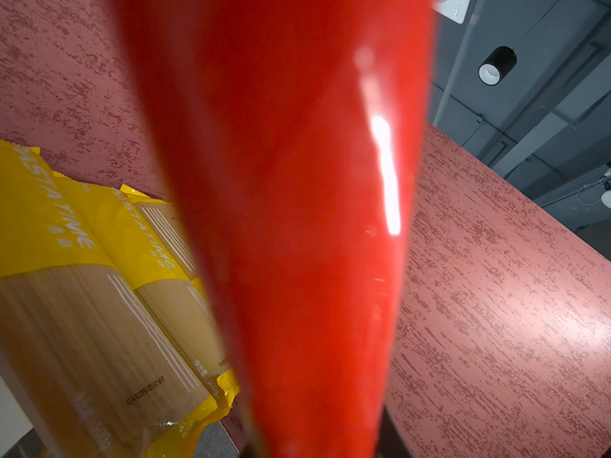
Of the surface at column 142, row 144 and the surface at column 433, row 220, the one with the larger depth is the surface at column 433, row 220.
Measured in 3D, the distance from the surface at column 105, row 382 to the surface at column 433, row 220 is 69 cm.
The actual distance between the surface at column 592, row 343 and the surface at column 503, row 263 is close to 23 cm.
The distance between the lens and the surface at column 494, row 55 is 159 cm.
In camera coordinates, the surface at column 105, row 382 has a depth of 16 cm.
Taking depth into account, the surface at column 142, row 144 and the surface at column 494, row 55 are 210 cm apart.
